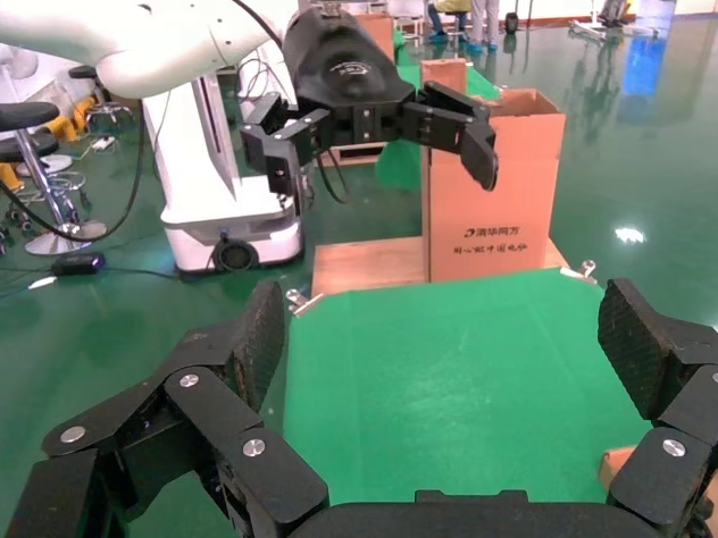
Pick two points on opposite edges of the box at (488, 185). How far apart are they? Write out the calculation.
Physical size ≈ 44.9 cm
Edges: (422, 185), (554, 185)
Size in pixels = 554 - 422 = 132 px
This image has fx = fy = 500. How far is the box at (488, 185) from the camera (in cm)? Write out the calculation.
Depth = focal length * physical size / size in pixels = 500 * 44.9 / 132 = 170.1 cm
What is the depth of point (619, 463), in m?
0.602
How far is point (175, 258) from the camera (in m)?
2.445
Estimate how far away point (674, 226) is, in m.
2.472
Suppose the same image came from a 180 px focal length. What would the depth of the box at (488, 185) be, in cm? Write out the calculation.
Depth = focal length * physical size / size in pixels = 180 * 44.9 / 132 = 61.2 cm
